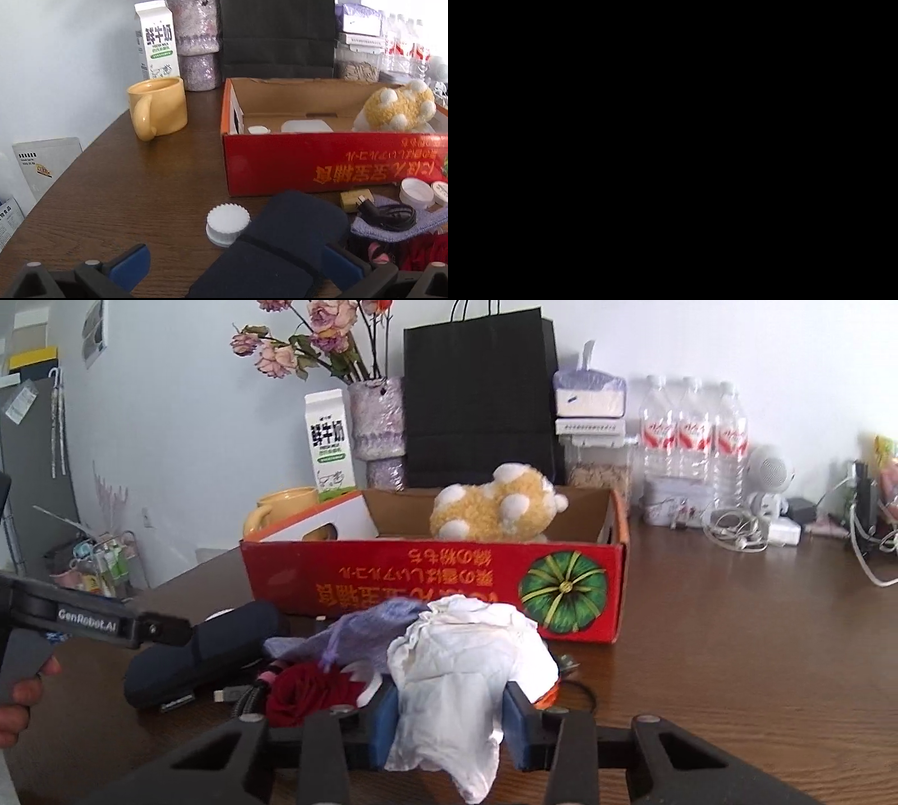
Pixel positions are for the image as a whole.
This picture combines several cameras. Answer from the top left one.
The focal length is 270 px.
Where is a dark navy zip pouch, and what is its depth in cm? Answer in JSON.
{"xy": [268, 259], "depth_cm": 17.3}
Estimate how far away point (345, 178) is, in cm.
26.3
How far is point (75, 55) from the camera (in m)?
0.678
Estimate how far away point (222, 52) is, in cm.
57.6
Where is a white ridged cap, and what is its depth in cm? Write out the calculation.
Position in the image: (226, 221)
Endpoints: (209, 241), (239, 205)
Apparent span = √((239 − 209)² + (241 − 205)²) = 47 px
Real span ≈ 4.2 cm
Depth = focal length × real span / apparent span = 270 × 4.2 / 47 = 24.1 cm
